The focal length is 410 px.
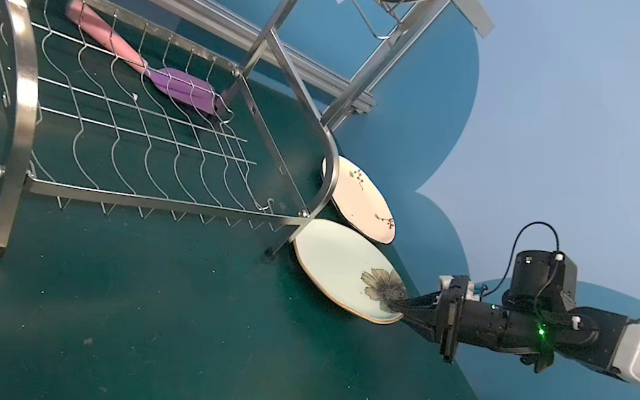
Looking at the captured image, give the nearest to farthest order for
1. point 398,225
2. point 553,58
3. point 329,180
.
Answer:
point 329,180 → point 553,58 → point 398,225

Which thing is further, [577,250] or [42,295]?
[577,250]

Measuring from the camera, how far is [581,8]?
30.32 inches

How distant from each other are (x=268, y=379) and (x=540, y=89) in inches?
26.50

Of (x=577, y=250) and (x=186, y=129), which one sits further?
(x=577, y=250)

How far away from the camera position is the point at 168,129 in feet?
1.778

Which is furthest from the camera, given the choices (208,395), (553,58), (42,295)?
(553,58)

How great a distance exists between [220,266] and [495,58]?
0.650 m

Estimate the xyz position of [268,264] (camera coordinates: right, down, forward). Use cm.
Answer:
(-6.7, 8.0, 52.2)

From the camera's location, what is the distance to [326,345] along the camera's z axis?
1.662 feet

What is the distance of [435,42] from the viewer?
0.912 meters

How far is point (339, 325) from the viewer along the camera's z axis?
55.0cm

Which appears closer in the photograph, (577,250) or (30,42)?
(30,42)

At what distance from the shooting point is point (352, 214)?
30.57 inches

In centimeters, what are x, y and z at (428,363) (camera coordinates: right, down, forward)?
(17.8, 25.2, 65.4)

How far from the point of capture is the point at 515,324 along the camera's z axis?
50.2 cm

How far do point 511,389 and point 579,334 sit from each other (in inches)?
13.87

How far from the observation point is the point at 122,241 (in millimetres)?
390

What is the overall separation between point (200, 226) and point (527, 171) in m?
0.599

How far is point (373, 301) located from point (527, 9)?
563mm

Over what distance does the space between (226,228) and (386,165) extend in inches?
20.55

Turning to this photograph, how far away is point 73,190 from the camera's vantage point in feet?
0.976

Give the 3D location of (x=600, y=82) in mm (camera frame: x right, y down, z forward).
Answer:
(448, -165, 740)
